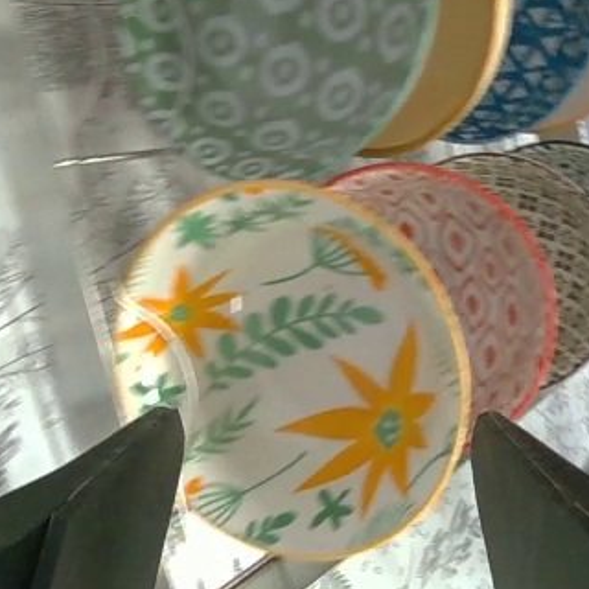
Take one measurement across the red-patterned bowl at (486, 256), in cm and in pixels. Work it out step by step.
Real size ≈ 10.0 cm
Edge pixels: (400, 162), (540, 385)
Size in the image = √((540 − 400)² + (385 − 162)²) = 263 px
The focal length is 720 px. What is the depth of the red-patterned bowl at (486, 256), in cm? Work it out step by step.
Depth = focal length × real size ÷ size in the image = 720 × 10.0 ÷ 263 = 27.4 cm
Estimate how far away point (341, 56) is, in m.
0.244
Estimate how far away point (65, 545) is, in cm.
8.6
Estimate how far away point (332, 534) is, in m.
0.220
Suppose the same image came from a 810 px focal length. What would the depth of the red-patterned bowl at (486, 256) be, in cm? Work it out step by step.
Depth = focal length × real size ÷ size in the image = 810 × 10.0 ÷ 263 = 30.8 cm
